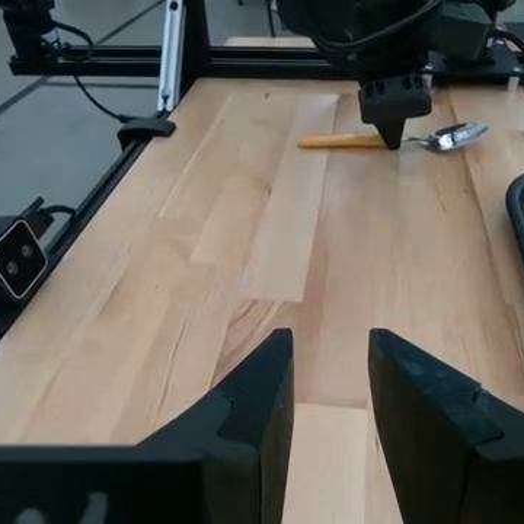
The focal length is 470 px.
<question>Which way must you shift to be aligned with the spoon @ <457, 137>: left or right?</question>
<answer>Right</answer>
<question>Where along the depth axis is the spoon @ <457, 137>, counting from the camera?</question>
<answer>479 millimetres</answer>
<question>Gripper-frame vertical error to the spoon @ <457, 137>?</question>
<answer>Up by 9 millimetres</answer>
